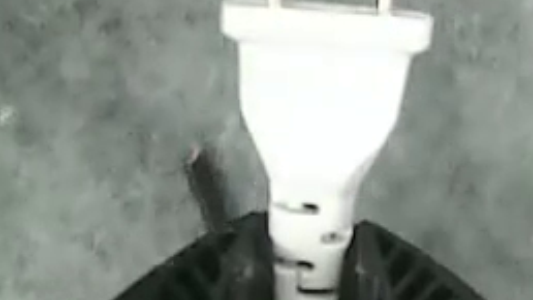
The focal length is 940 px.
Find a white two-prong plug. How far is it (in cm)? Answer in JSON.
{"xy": [325, 67], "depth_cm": 11.3}
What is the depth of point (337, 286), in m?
0.13
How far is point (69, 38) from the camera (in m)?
0.15
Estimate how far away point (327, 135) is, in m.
0.12
